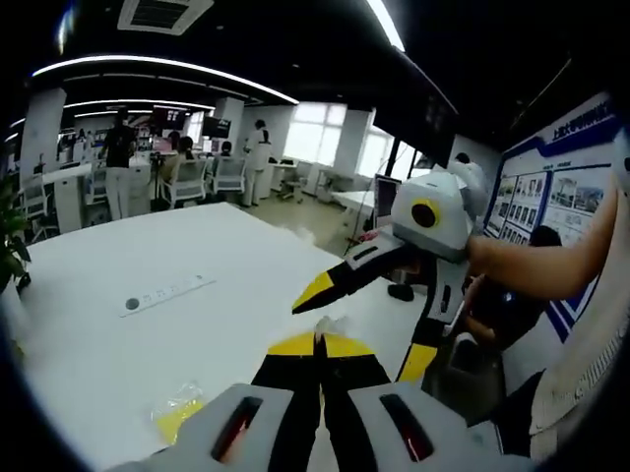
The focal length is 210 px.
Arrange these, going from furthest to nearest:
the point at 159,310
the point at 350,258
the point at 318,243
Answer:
the point at 318,243 > the point at 159,310 > the point at 350,258

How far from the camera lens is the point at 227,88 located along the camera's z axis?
4.294 m

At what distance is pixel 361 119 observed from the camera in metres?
4.470

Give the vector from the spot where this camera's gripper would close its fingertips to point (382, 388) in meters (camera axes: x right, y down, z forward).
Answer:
(0.023, -0.002, -0.073)

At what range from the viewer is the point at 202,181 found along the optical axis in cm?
232.0

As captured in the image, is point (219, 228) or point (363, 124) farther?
point (363, 124)

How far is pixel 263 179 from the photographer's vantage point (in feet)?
12.977

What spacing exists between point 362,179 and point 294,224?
2206 millimetres

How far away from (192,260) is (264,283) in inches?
9.54

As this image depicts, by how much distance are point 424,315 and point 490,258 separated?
0.119 m

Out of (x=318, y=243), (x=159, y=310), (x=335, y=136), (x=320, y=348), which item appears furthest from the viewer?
(x=335, y=136)

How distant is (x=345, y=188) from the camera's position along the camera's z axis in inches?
189.96

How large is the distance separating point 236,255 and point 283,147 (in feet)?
18.296

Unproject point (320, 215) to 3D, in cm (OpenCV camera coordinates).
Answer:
(2.7, -39.8, 407.2)

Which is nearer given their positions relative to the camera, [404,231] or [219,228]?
[404,231]

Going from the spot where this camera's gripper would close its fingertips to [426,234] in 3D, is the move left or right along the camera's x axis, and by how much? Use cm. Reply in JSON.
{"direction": "right", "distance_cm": 9.5}

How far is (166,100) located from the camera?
3725 millimetres

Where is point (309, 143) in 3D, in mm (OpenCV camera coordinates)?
(-251, -2477, 5167)

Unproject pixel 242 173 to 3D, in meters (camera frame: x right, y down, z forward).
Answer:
(-1.192, -0.979, 3.008)

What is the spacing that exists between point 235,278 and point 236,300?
0.091 metres

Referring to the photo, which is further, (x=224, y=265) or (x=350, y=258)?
(x=224, y=265)

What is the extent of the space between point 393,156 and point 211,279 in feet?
2.889

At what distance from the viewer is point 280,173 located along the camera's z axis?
186.08 inches

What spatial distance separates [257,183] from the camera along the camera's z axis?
3.632 metres

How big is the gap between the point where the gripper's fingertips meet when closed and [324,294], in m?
0.061

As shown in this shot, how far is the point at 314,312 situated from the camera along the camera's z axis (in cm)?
49.4

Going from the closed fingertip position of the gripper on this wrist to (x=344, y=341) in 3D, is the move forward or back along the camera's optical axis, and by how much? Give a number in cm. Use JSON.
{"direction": "back", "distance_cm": 3.4}
